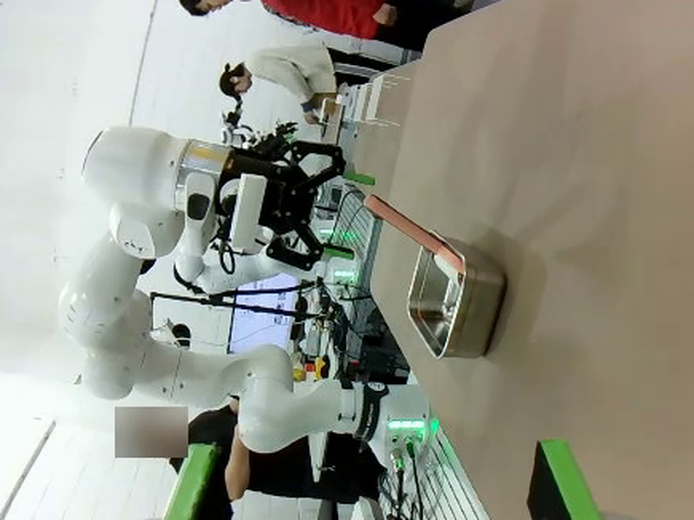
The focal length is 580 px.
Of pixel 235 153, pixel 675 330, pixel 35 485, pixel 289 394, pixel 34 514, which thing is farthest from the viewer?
pixel 35 485

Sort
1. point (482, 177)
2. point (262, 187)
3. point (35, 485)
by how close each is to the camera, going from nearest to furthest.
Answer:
point (262, 187), point (482, 177), point (35, 485)

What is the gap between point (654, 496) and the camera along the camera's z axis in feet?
1.113

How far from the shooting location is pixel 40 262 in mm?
3735

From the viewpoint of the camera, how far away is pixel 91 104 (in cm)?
356.0

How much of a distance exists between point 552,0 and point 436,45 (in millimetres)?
505

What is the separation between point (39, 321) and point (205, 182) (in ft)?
12.666

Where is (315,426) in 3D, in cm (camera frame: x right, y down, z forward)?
(-6.7, 33.6, 113.8)

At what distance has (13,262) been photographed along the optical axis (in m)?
3.696

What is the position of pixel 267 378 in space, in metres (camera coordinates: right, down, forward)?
(-0.159, 0.232, 1.117)

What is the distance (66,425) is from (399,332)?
341.7cm

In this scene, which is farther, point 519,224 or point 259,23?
point 259,23

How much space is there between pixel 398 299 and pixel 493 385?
444 millimetres

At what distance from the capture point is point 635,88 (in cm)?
44.7

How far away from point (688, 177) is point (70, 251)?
13.238 ft

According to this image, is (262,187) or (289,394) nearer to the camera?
(262,187)

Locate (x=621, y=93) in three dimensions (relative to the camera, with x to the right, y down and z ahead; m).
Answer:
(0.245, -0.156, 0.470)

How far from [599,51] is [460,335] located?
0.341 metres

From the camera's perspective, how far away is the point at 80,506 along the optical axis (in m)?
2.894

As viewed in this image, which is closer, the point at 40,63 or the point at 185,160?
the point at 185,160

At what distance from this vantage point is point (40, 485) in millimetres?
2938

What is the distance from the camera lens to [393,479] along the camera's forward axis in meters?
1.297

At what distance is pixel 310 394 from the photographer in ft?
3.734
